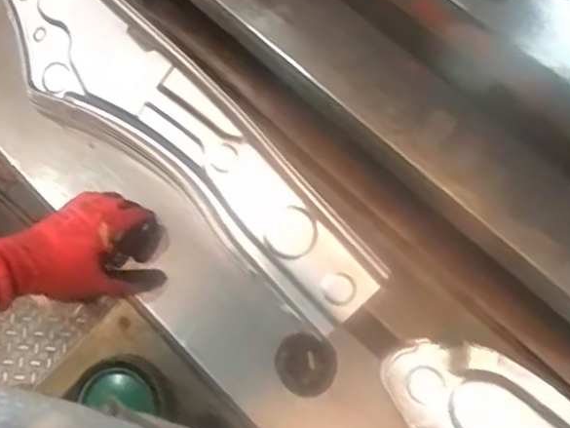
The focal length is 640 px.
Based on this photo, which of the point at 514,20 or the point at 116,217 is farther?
the point at 116,217

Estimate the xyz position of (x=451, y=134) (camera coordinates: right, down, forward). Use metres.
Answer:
(0.118, -0.060, 0.490)

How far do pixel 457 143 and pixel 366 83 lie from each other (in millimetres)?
80

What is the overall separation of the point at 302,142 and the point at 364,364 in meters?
0.203

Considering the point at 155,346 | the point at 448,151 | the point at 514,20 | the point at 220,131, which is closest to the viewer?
the point at 514,20

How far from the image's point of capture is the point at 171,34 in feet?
2.011

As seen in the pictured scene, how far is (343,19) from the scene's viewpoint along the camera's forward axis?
20.25 inches

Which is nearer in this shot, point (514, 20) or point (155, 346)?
point (514, 20)

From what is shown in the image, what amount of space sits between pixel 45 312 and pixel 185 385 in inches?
30.23

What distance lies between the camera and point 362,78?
50.6 centimetres

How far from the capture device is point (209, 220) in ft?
1.882

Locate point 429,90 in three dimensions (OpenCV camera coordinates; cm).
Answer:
(10.4, -9.4, 49.5)

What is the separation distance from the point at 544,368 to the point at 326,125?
10.62 inches

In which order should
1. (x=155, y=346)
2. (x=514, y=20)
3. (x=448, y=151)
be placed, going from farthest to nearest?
(x=155, y=346) → (x=448, y=151) → (x=514, y=20)

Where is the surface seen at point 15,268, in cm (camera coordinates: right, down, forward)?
(-21.4, 4.3, 48.9)

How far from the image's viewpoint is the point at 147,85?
21.92 inches

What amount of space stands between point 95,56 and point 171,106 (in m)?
0.086

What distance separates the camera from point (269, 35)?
20.40 inches

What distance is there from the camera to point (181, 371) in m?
0.627

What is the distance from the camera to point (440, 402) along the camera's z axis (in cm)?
54.5

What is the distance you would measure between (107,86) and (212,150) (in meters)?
0.117

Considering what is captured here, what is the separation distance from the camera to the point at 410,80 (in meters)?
0.501

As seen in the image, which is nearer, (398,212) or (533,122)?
(533,122)
